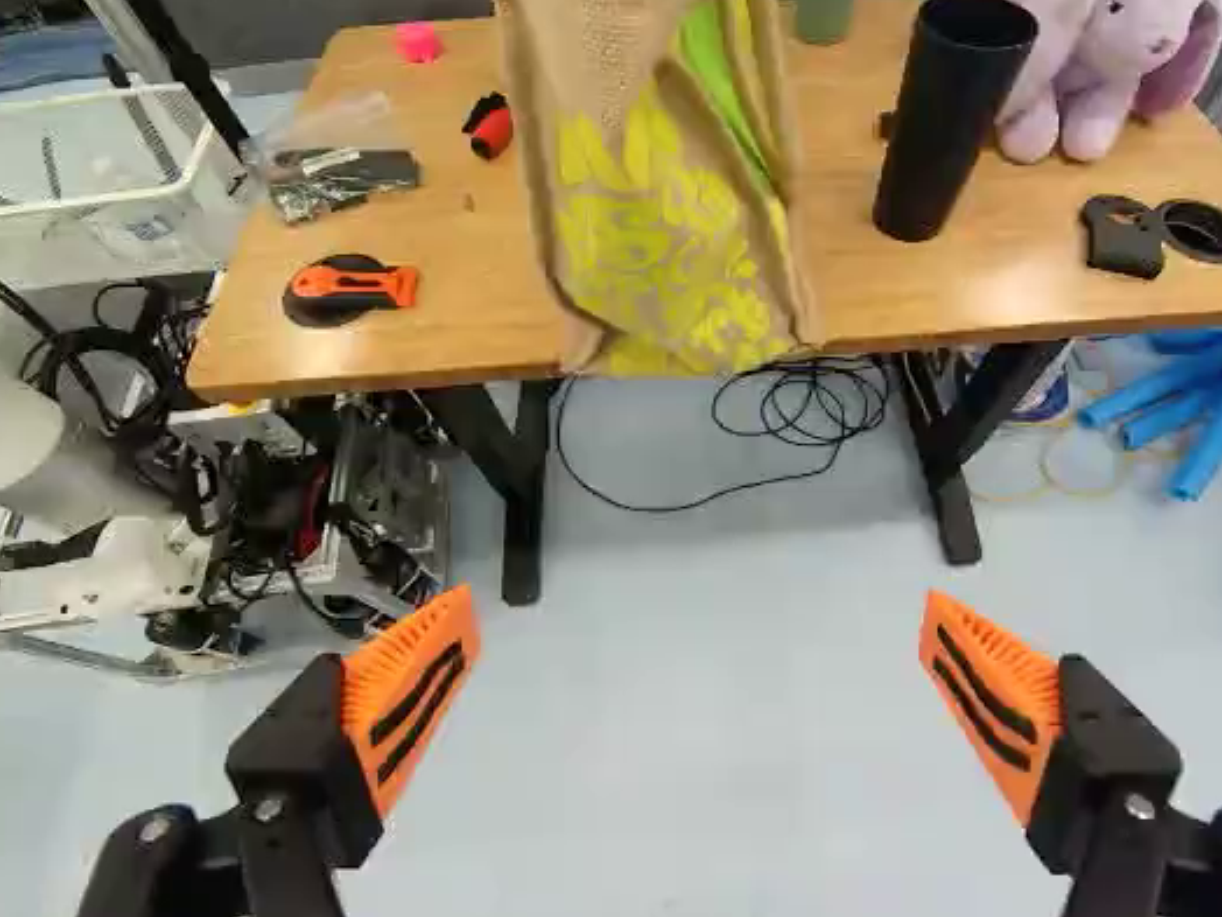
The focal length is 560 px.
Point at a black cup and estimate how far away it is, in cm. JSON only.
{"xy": [947, 43], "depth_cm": 38.2}
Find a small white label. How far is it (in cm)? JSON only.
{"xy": [332, 159], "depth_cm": 56.3}
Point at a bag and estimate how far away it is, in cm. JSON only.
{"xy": [637, 8], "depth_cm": 19.1}
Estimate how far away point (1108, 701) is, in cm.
12.5
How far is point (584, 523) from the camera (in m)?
1.138
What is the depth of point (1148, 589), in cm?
104.9
